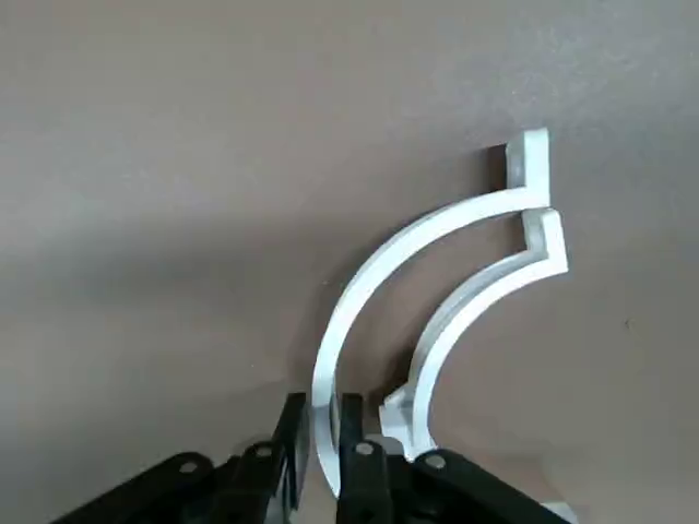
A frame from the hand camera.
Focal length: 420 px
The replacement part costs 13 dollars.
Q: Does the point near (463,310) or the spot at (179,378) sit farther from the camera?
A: The spot at (179,378).
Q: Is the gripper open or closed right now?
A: Partly open.
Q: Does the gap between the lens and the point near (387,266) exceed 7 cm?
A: Yes.
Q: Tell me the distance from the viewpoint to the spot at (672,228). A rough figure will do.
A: 16 cm.
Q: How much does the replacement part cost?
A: 13 dollars.
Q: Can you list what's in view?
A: Two white curved pieces, a black gripper and a plain brownish-grey surface.
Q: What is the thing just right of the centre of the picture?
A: It is a pair of white curved pieces, each with a short straight tab at the upper end.
